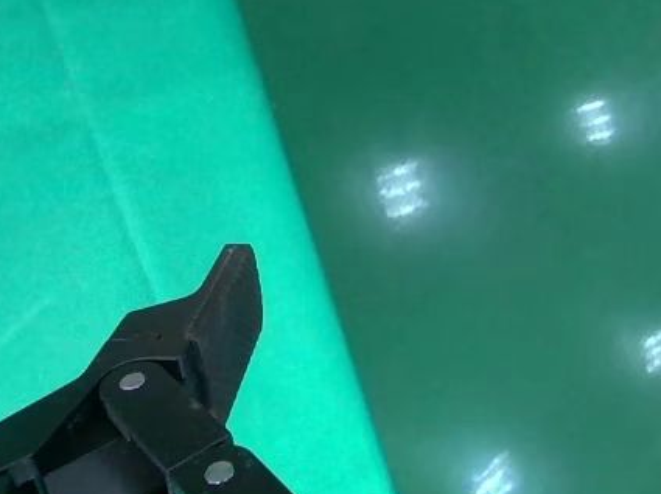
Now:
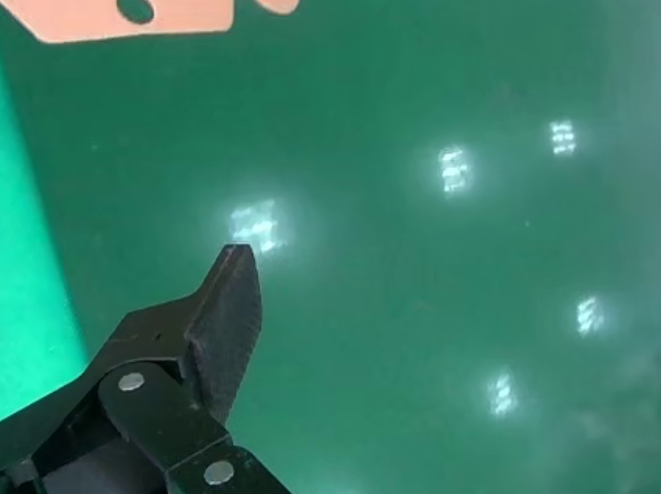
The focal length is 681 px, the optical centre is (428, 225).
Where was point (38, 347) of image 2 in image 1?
[286, 282]
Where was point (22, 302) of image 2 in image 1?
[270, 236]
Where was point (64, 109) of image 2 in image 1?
[296, 37]
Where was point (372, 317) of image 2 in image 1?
[590, 254]
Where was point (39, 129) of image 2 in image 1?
[274, 59]
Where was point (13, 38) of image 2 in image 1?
out of view
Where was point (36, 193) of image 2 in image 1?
[275, 125]
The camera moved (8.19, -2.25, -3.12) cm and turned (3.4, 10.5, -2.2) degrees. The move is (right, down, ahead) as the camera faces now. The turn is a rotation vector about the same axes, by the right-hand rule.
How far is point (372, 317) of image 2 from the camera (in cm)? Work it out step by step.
Match in image 1: (590, 254)
Lens distortion: small
Without the rotation = (590, 254) rotated by (-3.4, -10.5, 2.2) degrees = (461, 297)
Shift in x = 461 - 372 = 89 px
Pixels from centre = 461 - 428 = 33 px
Depth = (focal length * move right - pixels from centre * move ahead) / shift = (681 * 8.19 - 33 * (-3.12)) / 89 = (5577.39 - (-102.96)) / 89 = 5680.35 / 89 = 63.8 cm
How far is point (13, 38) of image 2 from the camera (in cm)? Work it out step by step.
Match in image 1: out of view, so can't triangulate
Estimated depth: about 41.7 cm
